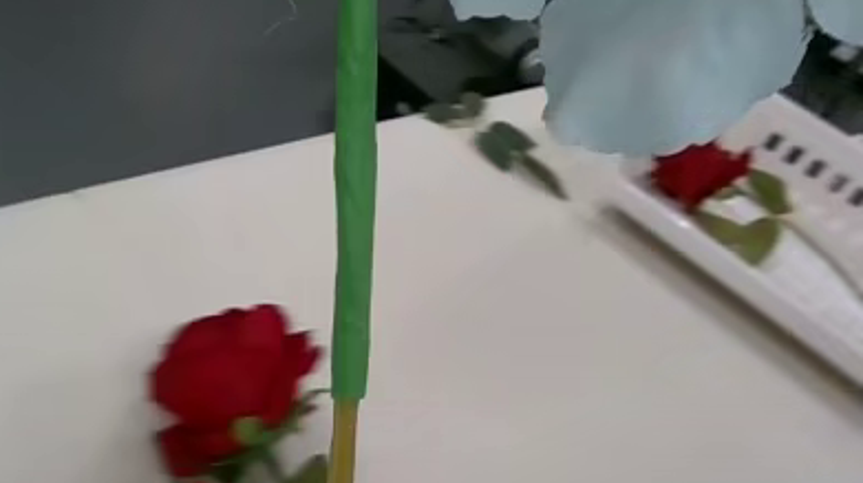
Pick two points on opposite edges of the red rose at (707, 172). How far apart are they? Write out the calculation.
Actual size ≈ 8.7 cm
Edge pixels: (657, 191), (749, 158)
Size in the image = sqrt((749 - 657)^2 + (191 - 158)^2) = 98 px
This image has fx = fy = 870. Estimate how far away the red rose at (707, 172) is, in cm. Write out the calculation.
Distance from the camera = focal length * actual size / size in the image = 870 * 8.7 / 98 = 77.2 cm
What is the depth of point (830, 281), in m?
0.837
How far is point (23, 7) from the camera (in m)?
2.471
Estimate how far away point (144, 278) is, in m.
0.511
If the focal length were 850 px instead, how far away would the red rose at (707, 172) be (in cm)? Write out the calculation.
Distance from the camera = focal length * actual size / size in the image = 850 * 8.7 / 98 = 75.5 cm
